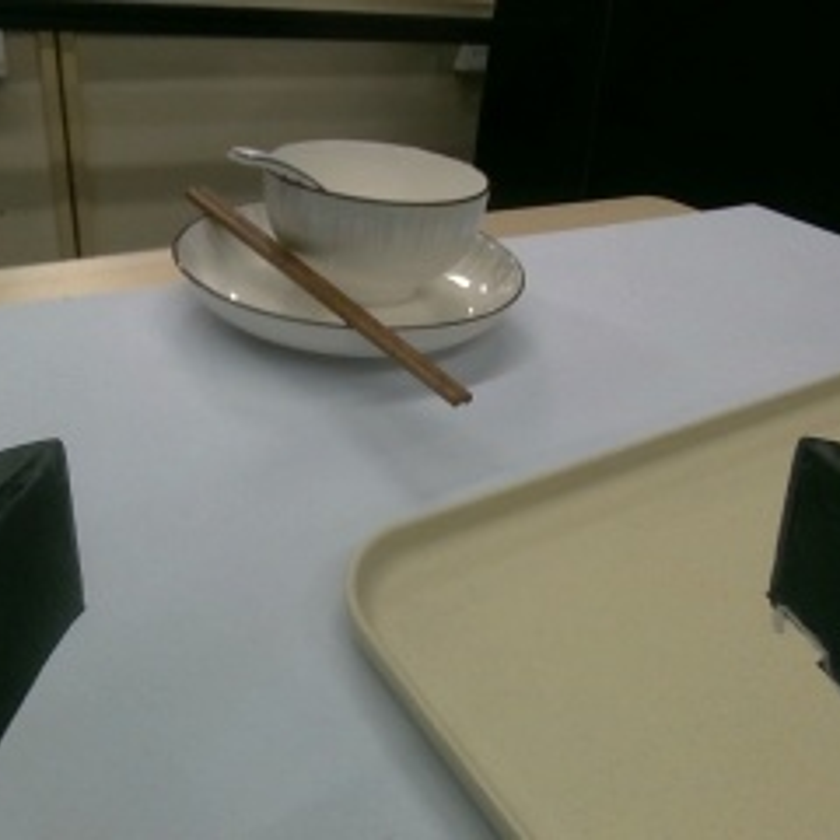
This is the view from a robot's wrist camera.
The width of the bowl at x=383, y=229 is 10 centimetres.
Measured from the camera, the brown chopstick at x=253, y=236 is 36 centimetres away.
